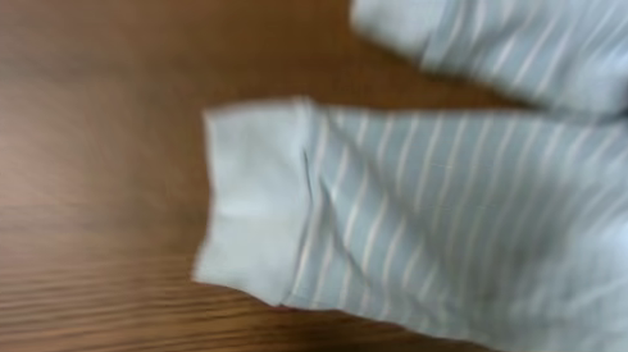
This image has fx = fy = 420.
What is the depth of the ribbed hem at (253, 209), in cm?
14.7
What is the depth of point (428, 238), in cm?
17.6
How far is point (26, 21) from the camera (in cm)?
14.0
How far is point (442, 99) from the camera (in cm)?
17.3
